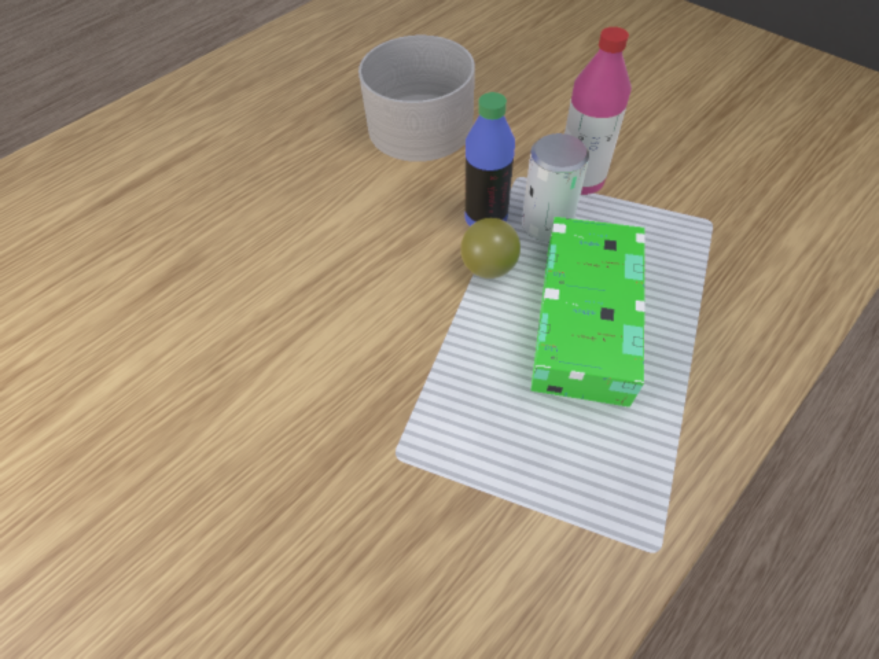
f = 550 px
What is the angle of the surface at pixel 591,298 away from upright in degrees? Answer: ~90 deg
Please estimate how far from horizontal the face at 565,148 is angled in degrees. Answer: ~0 deg
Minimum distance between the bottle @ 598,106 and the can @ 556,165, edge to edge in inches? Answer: ~1.5 inches
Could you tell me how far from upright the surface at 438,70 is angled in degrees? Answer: ~0 deg
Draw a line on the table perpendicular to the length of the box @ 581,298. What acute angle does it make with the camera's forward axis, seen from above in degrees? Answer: ~79 deg
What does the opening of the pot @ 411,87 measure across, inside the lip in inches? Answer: ~6.1 inches
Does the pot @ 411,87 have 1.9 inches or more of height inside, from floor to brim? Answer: yes
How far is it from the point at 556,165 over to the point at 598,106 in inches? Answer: ~3.9 inches
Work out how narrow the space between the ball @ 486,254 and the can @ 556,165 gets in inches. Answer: ~1.4 inches
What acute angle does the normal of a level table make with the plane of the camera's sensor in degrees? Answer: ~57 deg
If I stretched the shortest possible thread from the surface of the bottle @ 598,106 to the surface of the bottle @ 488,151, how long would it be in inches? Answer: ~3.5 inches
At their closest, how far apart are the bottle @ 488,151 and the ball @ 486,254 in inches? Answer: ~0.9 inches
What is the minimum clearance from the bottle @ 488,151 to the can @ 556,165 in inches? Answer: ~0.7 inches
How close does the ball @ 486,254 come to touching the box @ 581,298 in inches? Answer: ~1.3 inches
